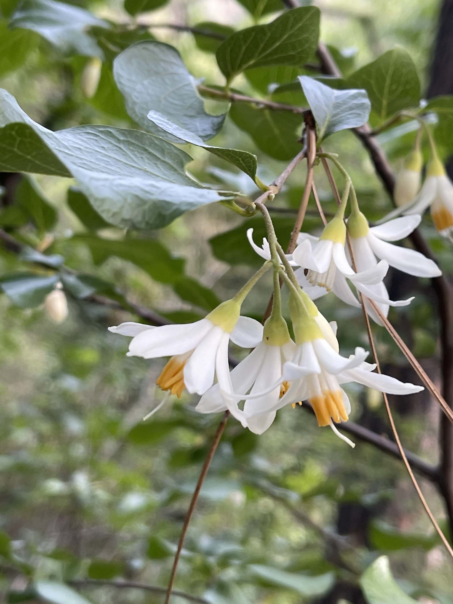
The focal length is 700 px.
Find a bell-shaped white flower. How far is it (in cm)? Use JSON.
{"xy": [327, 376], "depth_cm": 13.3}
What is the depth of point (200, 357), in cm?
13.3
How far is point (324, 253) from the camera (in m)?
0.143
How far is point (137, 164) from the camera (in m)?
0.126
